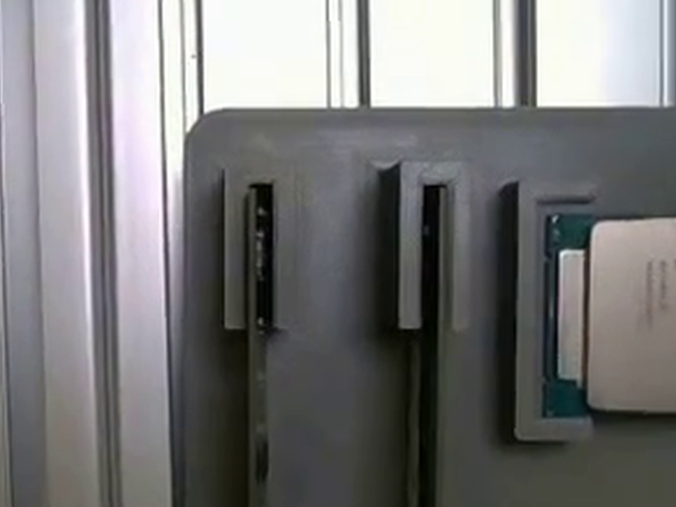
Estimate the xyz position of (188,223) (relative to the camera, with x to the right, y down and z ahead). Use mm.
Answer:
(-35, -7, 212)

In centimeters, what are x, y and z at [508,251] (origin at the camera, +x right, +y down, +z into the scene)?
(3.7, 0.0, 21.4)

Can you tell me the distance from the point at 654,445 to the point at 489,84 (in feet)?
0.305

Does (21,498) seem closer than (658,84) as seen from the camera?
Yes

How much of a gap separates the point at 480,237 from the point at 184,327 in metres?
0.072

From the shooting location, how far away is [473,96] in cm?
22.6

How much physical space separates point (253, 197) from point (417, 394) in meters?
0.058

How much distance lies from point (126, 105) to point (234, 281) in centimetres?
5.6

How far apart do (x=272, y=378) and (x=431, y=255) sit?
0.047 m

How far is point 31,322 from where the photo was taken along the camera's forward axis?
0.696 ft

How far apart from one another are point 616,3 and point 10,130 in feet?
0.483

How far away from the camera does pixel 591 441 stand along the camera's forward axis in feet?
0.721

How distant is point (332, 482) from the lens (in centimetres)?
21.1

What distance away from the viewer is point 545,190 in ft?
0.685

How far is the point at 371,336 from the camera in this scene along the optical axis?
0.214 metres

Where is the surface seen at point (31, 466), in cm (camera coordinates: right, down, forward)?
(-7.4, 5.2, 21.1)

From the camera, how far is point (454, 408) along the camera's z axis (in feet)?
0.708

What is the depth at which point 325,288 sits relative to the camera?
213 millimetres

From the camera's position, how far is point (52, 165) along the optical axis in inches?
8.38

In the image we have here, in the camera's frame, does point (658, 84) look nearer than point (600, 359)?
No
